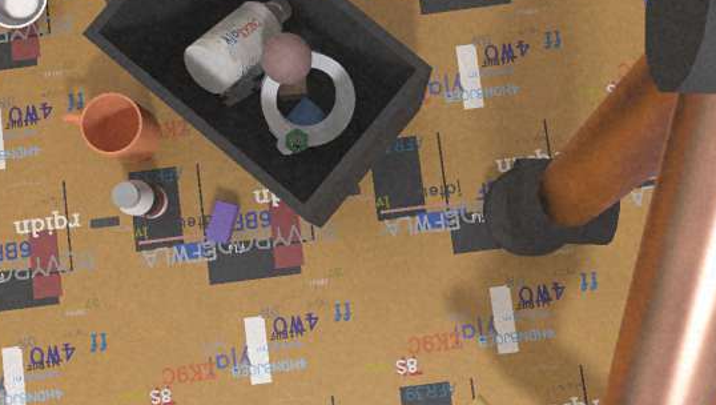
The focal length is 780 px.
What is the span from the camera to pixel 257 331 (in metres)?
0.991

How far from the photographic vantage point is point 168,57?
39.17 inches

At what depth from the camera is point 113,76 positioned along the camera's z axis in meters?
1.019

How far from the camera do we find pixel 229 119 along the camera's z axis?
1008 mm

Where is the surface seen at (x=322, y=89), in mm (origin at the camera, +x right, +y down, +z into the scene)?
(-46, -145, 1008)

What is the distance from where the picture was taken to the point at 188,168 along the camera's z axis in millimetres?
1008

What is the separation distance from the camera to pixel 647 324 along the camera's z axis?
44.7 centimetres

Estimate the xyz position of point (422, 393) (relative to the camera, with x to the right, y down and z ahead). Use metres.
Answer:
(0.080, 0.239, 0.981)

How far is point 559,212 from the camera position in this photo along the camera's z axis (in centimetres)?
73.8

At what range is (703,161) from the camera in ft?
1.302

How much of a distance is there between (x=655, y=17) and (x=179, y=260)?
2.373ft

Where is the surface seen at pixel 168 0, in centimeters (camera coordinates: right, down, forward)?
(-21.5, -22.9, 88.2)

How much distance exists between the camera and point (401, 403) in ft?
3.218
